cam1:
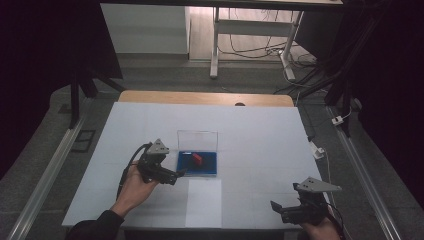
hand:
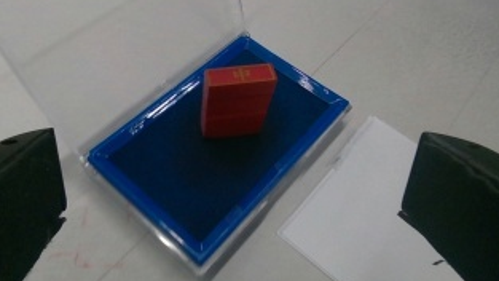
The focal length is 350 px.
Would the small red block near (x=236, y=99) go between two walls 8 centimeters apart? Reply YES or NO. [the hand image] YES
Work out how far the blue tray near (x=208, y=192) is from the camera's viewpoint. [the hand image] 17.5 centimeters
